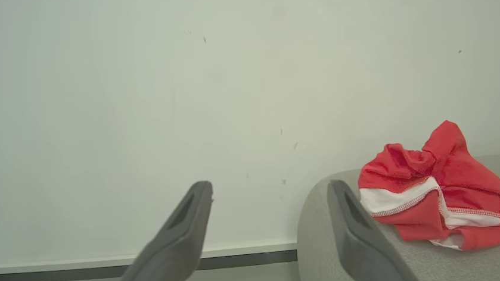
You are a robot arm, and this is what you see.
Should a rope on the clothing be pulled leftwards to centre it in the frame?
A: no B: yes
B
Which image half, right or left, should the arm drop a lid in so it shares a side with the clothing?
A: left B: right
B
